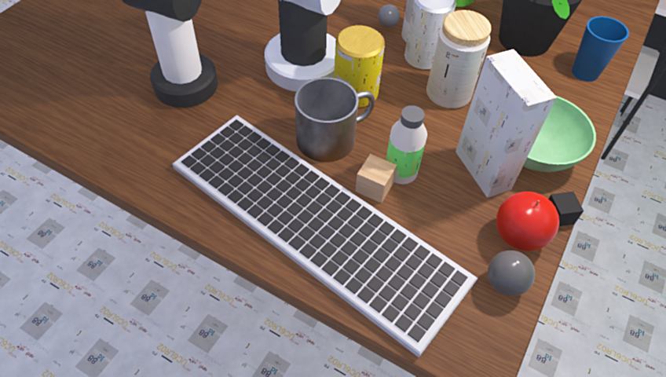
1. Say which is nearer to the lens: the block @ <375, 177> or the can @ <426, 31>.
A. the block
B. the can
A.
2. What distance is there between the spot at <527, 266> and the block @ <375, 177>?
A. 0.226 metres
B. 0.479 metres
A.
3. For the log: distance between the spot at <455, 108> and the spot at <536, 375>?
A. 0.637 metres
B. 0.444 metres
C. 0.913 metres
C.
4. Compute the depth of the ball @ <511, 273> in camera coordinates.
A. 0.349 metres
B. 0.184 metres
C. 0.663 metres
C.
5. Give me the range from the camera to the spot at <527, 266>.
A. 0.667 metres
B. 2.770 metres
C. 1.724 metres
D. 1.072 metres
A.
6. Tell me how far into the scene the spot at <173, 265> sits, measured from the camera.
A. 1.629 metres
B. 3.281 metres
A.
7. Do you think the spot at <580, 50> or the spot at <140, 1> is closer to the camera?
A. the spot at <580, 50>
B. the spot at <140, 1>
B.
8. Could you work out the distance between the can @ <426, 31> and the ball @ <511, 273>?
A. 0.424 metres
B. 0.606 metres
A.
